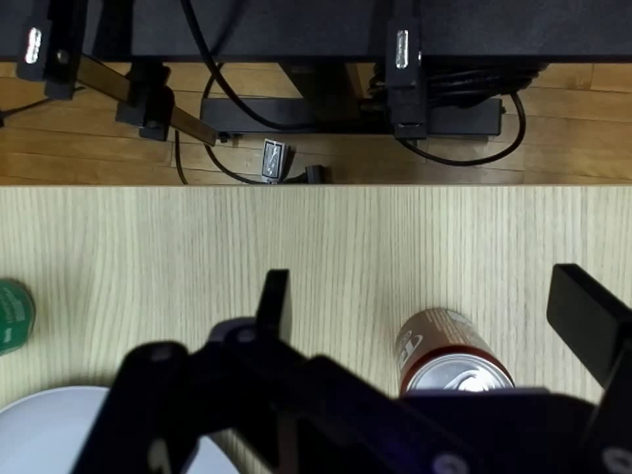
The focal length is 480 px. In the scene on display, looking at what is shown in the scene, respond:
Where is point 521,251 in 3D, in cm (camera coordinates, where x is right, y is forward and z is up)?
(14.0, 32.6, -1.0)

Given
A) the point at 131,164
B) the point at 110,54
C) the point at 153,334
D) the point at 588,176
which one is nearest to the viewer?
the point at 110,54

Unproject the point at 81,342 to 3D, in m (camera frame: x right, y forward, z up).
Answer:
(-0.177, 0.371, -0.080)

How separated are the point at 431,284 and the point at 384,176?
0.82 m

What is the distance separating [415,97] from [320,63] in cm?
6.8

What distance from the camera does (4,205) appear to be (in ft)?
1.24

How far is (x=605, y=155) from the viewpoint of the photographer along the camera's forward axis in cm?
104.9

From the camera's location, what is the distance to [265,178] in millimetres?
1182

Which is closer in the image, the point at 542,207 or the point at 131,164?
the point at 542,207

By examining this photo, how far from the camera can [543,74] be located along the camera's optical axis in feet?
3.50

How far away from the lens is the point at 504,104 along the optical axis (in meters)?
1.07

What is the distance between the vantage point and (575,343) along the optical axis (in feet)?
0.47

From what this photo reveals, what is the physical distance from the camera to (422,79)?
0.860ft

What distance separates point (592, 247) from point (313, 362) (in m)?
0.29

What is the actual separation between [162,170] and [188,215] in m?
0.95

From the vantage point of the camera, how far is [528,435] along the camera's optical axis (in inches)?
3.39

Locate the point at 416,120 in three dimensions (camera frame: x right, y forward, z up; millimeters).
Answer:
(66, 316, 77)

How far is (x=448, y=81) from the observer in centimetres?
35.9

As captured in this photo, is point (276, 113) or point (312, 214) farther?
point (276, 113)

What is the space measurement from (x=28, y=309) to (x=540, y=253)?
0.37m

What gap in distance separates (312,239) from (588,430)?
0.897 ft

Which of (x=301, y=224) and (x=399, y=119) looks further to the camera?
(x=301, y=224)

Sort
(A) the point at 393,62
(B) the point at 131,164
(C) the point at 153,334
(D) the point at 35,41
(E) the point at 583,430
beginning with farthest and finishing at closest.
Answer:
(B) the point at 131,164 → (C) the point at 153,334 → (D) the point at 35,41 → (A) the point at 393,62 → (E) the point at 583,430
